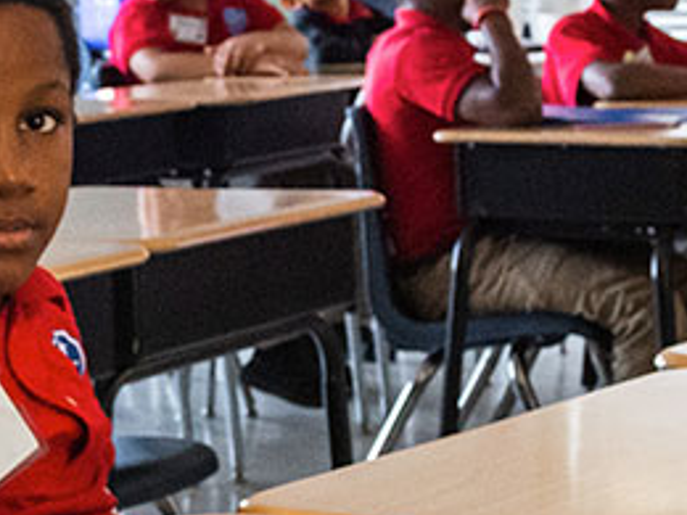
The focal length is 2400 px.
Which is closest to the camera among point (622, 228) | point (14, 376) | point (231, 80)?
point (14, 376)

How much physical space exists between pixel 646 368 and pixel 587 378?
766 millimetres

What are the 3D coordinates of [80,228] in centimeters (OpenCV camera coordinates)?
(-34, -4, 306)

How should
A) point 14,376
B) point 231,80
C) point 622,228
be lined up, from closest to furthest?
point 14,376 → point 622,228 → point 231,80

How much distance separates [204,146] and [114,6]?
286 centimetres

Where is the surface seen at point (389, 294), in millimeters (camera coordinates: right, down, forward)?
(77, 64, 4189)

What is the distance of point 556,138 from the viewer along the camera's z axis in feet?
13.4

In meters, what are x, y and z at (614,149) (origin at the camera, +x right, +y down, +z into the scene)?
(0.44, -0.18, 4.07)

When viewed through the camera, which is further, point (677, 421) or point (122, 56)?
point (122, 56)

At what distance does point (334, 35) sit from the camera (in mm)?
6993

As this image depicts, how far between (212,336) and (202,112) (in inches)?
93.8

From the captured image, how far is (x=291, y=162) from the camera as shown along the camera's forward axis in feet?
18.7

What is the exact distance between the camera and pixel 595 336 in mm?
3982

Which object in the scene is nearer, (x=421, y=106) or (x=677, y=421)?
(x=677, y=421)

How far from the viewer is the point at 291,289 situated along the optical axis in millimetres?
3341

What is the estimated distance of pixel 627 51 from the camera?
5459mm

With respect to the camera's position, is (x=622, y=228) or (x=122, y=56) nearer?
(x=622, y=228)

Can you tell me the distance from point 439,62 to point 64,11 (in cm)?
278

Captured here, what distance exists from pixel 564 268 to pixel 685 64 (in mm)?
1509

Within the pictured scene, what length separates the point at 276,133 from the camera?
568 cm

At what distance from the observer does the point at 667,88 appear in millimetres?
5166

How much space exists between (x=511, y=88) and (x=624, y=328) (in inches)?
20.3

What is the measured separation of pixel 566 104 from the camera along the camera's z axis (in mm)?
5402
